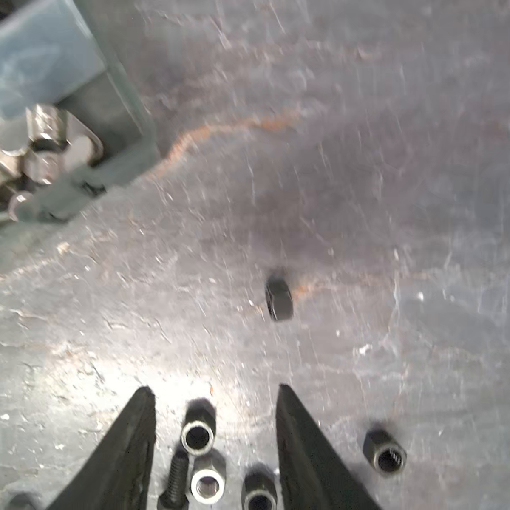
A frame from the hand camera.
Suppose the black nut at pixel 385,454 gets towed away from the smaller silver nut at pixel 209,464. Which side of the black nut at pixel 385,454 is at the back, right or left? left
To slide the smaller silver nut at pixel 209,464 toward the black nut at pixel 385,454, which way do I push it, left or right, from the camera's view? right
